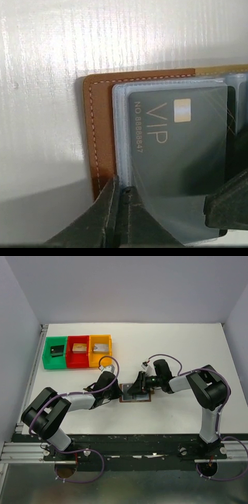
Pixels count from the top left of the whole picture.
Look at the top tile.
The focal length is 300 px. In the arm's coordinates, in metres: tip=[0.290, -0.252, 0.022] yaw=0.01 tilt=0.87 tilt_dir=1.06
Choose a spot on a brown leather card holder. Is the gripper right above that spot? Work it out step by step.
Brown leather card holder: at (92, 131)
Where the gripper would land: (118, 189)
Error right in the picture: about -0.015 m
Error up in the picture: about 0.030 m
Picture right, in the arm's axes = (cos(yaw), sin(yaw)) = (cos(0.01), sin(0.01)) = (1.000, 0.010)
Picture up, in the arm's axes = (-sin(yaw), cos(yaw)) = (-0.010, 1.000)
Move = error right * picture right + error up * picture up = -0.015 * (1.000, 0.010) + 0.030 * (-0.010, 1.000) = (-0.015, 0.030) m
New position = tip + move = (0.290, -0.252) + (-0.015, 0.030) = (0.275, -0.222) m
Distance to move = sqrt((-0.015)^2 + 0.030^2) = 0.034 m
Lined up (within 0.02 m)? 0.034 >= 0.02, so no
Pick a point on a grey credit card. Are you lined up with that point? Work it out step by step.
Grey credit card: at (180, 152)
Where the gripper would land: (118, 189)
Error right in the picture: about 0.026 m
Error up in the picture: about 0.019 m
Picture right, in the arm's axes = (cos(yaw), sin(yaw)) = (cos(0.01), sin(0.01)) = (1.000, 0.010)
Picture up, in the arm's axes = (-sin(yaw), cos(yaw)) = (-0.010, 1.000)
Move = error right * picture right + error up * picture up = 0.026 * (1.000, 0.010) + 0.019 * (-0.010, 1.000) = (0.026, 0.019) m
New position = tip + move = (0.290, -0.252) + (0.026, 0.019) = (0.316, -0.233) m
Distance to move = sqrt(0.026^2 + 0.019^2) = 0.032 m
Lined up (within 0.02 m)? 0.032 >= 0.02, so no
